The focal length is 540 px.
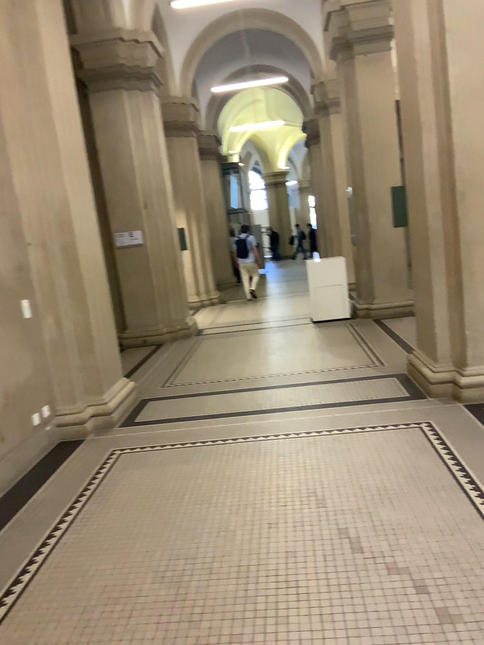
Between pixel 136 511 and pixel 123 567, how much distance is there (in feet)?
1.76

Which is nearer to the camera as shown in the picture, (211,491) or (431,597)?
(431,597)

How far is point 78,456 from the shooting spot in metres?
4.15

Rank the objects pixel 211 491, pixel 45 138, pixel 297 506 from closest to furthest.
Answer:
pixel 297 506, pixel 211 491, pixel 45 138

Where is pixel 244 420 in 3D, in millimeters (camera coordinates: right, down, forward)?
(31, 878, 4484)

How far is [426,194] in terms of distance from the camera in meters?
4.34

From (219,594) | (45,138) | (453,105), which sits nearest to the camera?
(219,594)

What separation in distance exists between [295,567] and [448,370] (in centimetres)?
257

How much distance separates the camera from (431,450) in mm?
3500

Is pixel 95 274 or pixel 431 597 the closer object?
pixel 431 597

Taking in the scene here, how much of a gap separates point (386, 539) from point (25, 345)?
2.95 m

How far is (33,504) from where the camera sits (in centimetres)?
342

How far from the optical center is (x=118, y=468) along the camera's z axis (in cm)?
383

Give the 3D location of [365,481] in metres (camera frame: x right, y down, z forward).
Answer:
(0.74, 0.99, 3.21)

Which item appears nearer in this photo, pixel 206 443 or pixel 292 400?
pixel 206 443

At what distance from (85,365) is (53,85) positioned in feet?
7.93

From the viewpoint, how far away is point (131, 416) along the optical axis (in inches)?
195

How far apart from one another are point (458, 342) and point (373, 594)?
268cm

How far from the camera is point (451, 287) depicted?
4.39m

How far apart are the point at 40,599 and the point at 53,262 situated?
2.77 meters

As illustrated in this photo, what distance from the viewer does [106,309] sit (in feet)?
16.0

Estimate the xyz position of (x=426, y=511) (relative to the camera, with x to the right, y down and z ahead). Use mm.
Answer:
(964, 1021, 2801)

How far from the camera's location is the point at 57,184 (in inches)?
179
